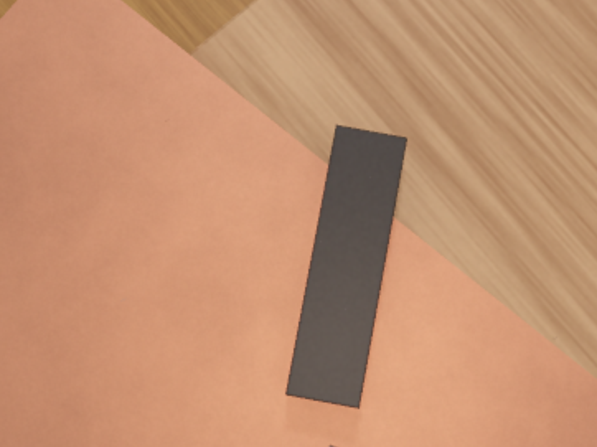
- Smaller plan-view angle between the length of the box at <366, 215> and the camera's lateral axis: 79°
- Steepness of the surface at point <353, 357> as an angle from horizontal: 0°
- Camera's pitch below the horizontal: 83°
